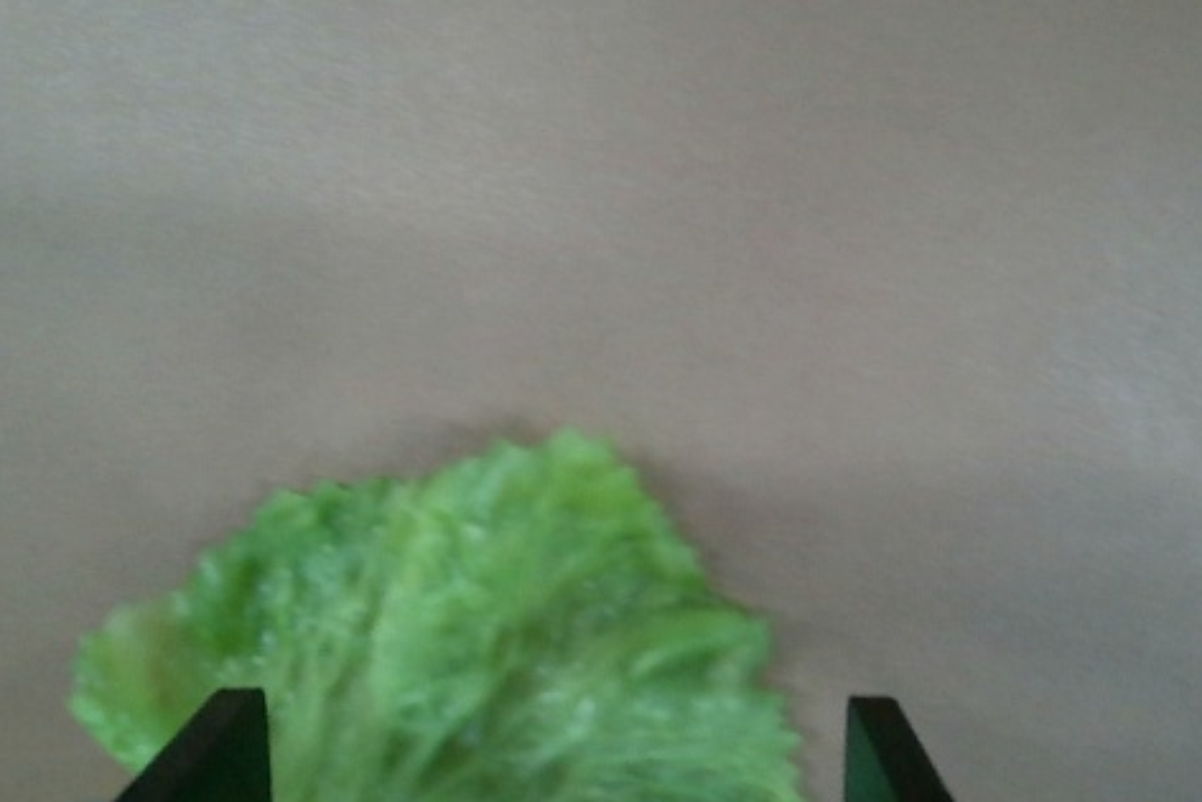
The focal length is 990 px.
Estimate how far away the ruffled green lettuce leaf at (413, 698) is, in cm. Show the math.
Actual span ~ 12.2 cm
Edges: (70, 698), (783, 698)
Span in the image = 783 - 70 = 713 px
Depth = focal length * actual span / span in the image = 990 * 12.2 / 713 = 16.9 cm
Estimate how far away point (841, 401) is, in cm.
18.1
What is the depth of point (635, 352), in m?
0.18
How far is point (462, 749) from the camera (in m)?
0.17
